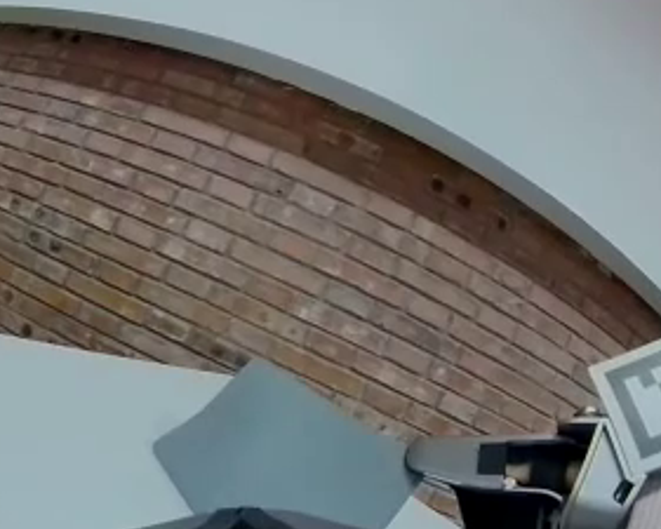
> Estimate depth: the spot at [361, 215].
The camera is 86.1 cm from the spot at [361, 215].
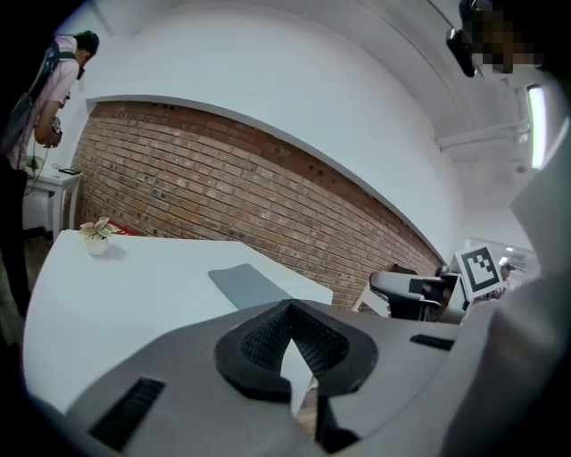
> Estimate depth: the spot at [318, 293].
The camera is 50.6 cm from the spot at [318, 293].
